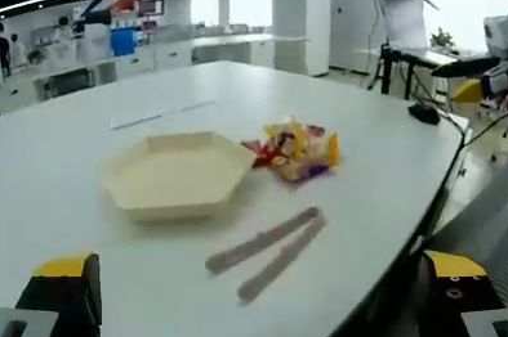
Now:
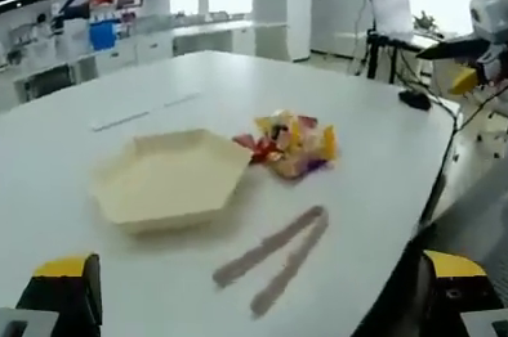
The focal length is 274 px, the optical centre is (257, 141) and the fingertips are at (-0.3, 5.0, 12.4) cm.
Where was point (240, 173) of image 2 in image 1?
[242, 172]
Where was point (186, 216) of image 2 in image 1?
[188, 207]
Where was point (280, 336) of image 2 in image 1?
[267, 324]
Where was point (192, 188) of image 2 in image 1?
[198, 184]
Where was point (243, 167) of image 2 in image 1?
[245, 167]
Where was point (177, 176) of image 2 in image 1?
[184, 173]
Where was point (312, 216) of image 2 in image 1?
[308, 216]
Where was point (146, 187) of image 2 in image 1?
[155, 181]
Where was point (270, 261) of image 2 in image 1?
[264, 254]
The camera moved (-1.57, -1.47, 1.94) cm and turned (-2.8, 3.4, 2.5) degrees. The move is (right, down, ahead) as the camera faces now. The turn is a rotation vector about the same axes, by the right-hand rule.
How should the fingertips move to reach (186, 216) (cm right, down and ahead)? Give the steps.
In image 1: (188, 207)
Lens distortion: small
Corrected for the turn = (188, 207) rotated by (2.8, -3.4, -2.5) degrees = (174, 197)
Disparity in y = 197 - 216 = -19 px
Pixels from centre = 197 - 141 = 56 px
Depth = (focal length · move down - pixels from centre · move ahead) / disparity = (274 · (-1.47) - 56 · 1.94) / (-19) = (-402.78 - 108.64) / (-19) = -511.42 / (-19) = 26.9 cm
Right of the camera ≈ -7.4 cm
Down from the camera ≈ 7.8 cm
Offset = (right, down, depth) - fingertips = (-7.4, 7.8, 26.9) - (-0.3, 5.0, 12.4) = (-7.1, 2.8, 14.5) cm
Between the fingers? no
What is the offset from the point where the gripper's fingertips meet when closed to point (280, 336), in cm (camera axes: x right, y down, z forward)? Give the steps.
In image 1: (267, 324)
Lens distortion: too large to triangulate
Estimated depth ≈ 17.5 cm
Right of the camera ≈ 1.8 cm
Down from the camera ≈ 15.4 cm
Offset = (right, down, depth) - fingertips = (1.8, 15.4, 17.5) - (-0.3, 5.0, 12.4) = (2.1, 10.4, 5.1) cm
Between the fingers? no
